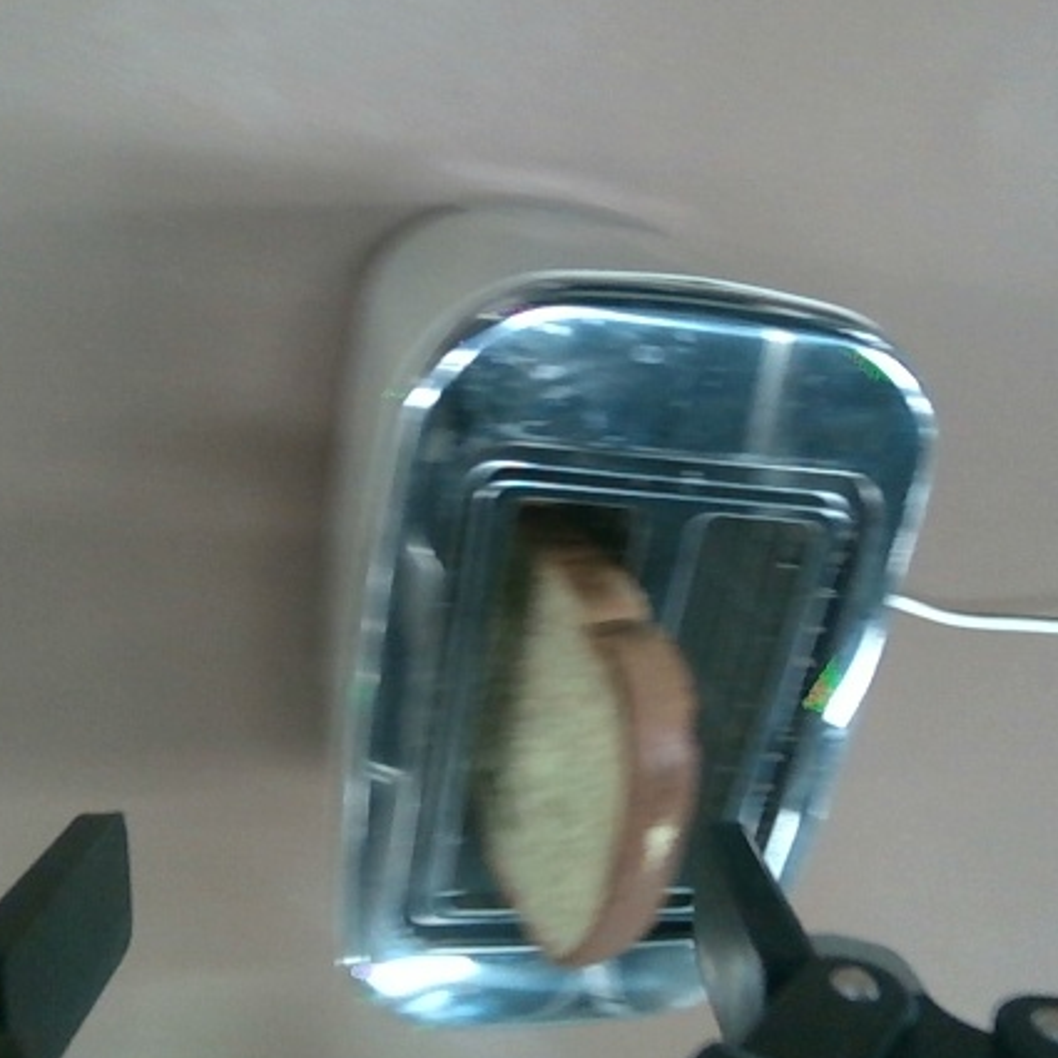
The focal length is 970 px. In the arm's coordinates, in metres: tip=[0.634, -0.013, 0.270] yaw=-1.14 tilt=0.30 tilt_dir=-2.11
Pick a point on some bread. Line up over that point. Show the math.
Bread: at (588, 755)
Going straight down, the gripper lands at: (375, 584)
Offset right in the picture ≈ 0.048 m
Offset up in the picture ≈ -0.032 m
Picture right, in the arm's axes = (cos(yaw), sin(yaw)) = (cos(-1.14), sin(-1.14)) = (0.418, -0.909)
Picture up, in the arm's axes = (-sin(yaw), cos(yaw)) = (0.909, 0.418)
Move = offset right × picture right + offset up × picture up = 0.048 × (0.418, -0.909) + (-0.032) × (0.909, 0.418) = (-0.009, -0.057) m
New position = tip + move = (0.634, -0.013) + (-0.009, -0.057) = (0.625, -0.070) m
Length of the move = √((-0.009)² + (-0.057)²) = 0.058 m
Lined up before moving (within 0.02 m)? 0.058 ≥ 0.02, so no
